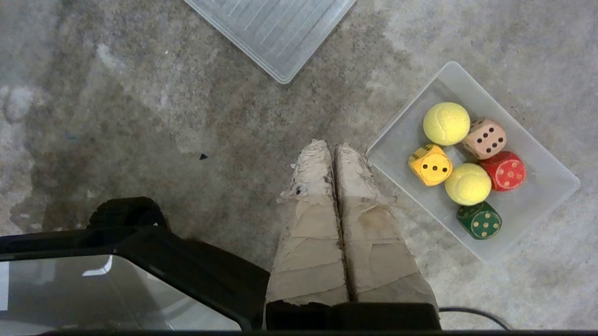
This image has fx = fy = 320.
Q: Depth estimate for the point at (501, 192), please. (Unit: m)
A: around 0.500 m
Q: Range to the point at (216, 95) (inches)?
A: around 20.5 in
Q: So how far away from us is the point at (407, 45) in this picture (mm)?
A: around 483 mm
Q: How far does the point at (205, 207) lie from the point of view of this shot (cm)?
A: around 56.1 cm
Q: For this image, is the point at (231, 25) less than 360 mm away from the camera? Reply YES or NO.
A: NO
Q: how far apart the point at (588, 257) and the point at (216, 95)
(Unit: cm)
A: around 69.5 cm
